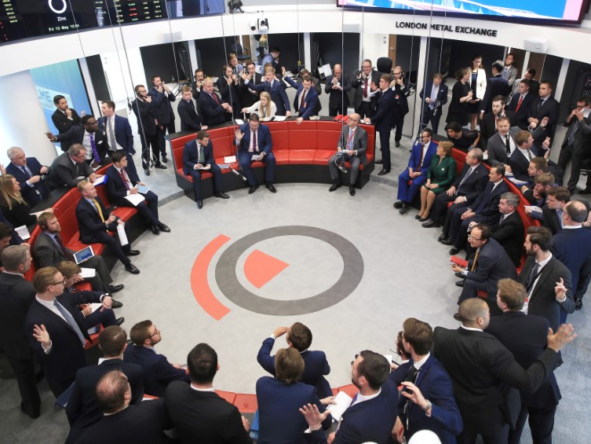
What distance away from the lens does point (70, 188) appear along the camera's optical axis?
21.2 feet

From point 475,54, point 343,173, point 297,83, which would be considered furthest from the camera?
point 475,54

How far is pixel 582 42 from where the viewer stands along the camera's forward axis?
23.2 feet

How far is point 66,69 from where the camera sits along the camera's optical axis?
10761mm

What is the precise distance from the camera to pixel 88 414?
123 inches

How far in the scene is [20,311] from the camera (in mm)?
4051

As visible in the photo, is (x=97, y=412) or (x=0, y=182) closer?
(x=97, y=412)

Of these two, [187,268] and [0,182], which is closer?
[0,182]

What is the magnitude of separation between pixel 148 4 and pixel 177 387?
1023 centimetres

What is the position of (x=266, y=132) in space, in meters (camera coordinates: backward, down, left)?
(-8.32, -1.66, 0.54)

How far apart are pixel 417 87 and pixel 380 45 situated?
426 centimetres

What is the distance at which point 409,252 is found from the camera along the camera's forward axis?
6.58 meters

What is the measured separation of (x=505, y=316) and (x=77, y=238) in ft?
18.1

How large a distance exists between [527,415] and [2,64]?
924 centimetres

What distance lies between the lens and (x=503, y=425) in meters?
3.31

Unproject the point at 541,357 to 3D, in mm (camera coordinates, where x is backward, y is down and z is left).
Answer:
(-3128, 944, -1723)

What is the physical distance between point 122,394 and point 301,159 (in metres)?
6.35

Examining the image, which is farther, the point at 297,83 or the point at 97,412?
the point at 297,83

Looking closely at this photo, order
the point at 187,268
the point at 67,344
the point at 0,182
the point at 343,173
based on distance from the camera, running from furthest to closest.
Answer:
the point at 343,173 > the point at 187,268 > the point at 0,182 > the point at 67,344

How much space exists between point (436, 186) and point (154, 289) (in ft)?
14.6

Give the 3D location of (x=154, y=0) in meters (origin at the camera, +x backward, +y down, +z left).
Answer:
(-10.68, -5.26, 3.35)

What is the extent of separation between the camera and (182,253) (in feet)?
22.4

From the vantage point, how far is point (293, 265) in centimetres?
643
